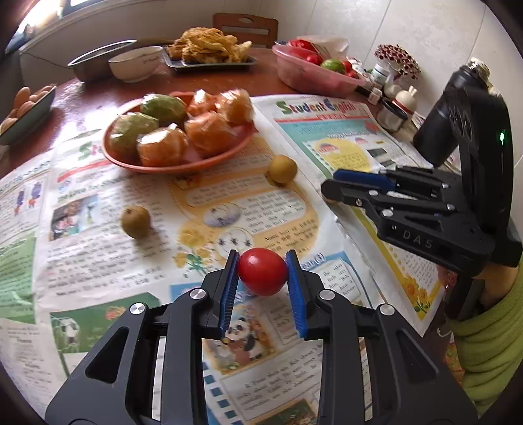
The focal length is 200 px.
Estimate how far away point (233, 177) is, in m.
0.18
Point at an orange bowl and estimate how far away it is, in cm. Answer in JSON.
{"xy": [245, 130], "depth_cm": 18.1}
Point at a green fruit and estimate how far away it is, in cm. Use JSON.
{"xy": [335, 65], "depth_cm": 29.0}
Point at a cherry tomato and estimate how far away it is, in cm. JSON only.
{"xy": [262, 269], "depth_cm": 10.4}
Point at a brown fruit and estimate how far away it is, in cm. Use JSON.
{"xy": [135, 219], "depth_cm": 11.8}
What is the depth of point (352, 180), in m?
0.17
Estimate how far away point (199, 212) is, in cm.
15.3
